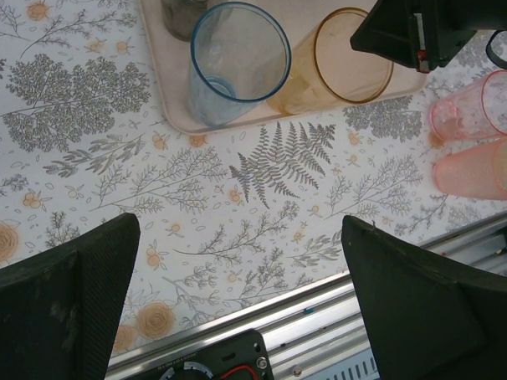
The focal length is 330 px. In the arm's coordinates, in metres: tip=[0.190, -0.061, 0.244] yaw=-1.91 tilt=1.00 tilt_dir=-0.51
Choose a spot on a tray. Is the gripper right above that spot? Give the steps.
Tray: at (299, 3)
Where the gripper would land: (188, 217)
Offset right in the picture ≈ 0.143 m
Offset up in the picture ≈ 0.284 m
Picture right, in the arm's axes = (cos(yaw), sin(yaw)) = (cos(-1.91), sin(-1.91)) = (-0.333, -0.943)
Picture up, in the arm's axes = (-sin(yaw), cos(yaw)) = (0.943, -0.333)
Move = offset right × picture right + offset up × picture up = 0.143 × (-0.333, -0.943) + 0.284 × (0.943, -0.333) = (0.220, -0.229) m
Goal = tip + move = (0.190, -0.061) + (0.220, -0.229) = (0.410, -0.290) m
Length of the move = √(0.220² + (-0.229)²) = 0.318 m
Lined up (within 0.02 m)? 0.318 ≥ 0.02, so no
